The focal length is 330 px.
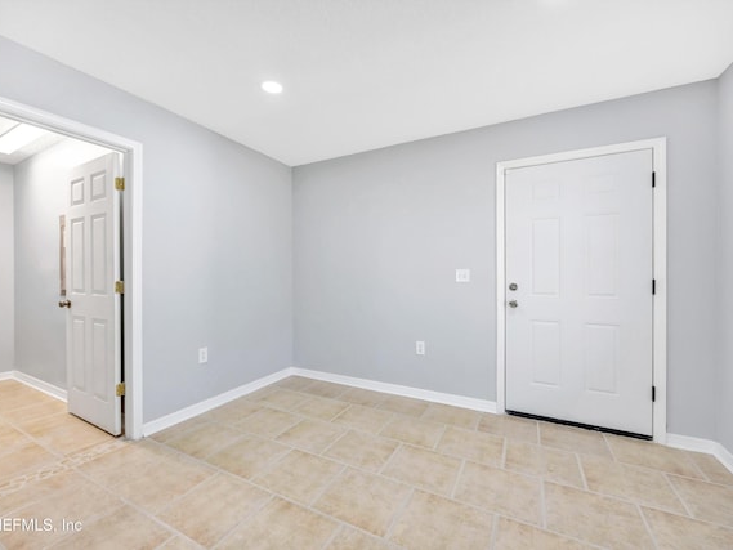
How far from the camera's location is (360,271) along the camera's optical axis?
3.42 m

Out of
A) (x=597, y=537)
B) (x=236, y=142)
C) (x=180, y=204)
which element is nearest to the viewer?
(x=597, y=537)

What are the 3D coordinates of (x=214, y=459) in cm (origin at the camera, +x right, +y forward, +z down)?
(-98, 204, 118)

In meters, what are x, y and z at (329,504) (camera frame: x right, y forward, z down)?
(-0.20, 1.68, 1.19)

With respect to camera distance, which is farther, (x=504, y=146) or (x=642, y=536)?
(x=504, y=146)

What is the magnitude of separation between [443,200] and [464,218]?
0.83 ft

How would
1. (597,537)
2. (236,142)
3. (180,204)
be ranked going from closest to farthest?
(597,537) → (180,204) → (236,142)

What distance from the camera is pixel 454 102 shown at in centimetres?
241

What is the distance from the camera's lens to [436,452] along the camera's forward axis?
2191 millimetres

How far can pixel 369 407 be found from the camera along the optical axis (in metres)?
2.89

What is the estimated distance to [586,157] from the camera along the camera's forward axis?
2511 mm

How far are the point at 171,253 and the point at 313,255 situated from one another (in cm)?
151

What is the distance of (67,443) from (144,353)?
773 mm

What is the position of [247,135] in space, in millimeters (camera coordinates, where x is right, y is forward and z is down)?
(-1080, 2900, -1261)

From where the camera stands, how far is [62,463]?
1944mm

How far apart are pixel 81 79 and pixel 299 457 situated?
2735mm

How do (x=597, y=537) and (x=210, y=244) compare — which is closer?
(x=597, y=537)

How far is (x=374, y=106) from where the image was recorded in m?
2.43

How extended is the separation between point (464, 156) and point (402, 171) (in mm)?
578

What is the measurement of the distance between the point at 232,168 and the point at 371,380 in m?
2.49

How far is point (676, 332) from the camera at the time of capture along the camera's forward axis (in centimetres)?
230

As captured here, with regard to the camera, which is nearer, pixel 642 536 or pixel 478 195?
pixel 642 536

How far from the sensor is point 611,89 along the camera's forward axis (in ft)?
7.50
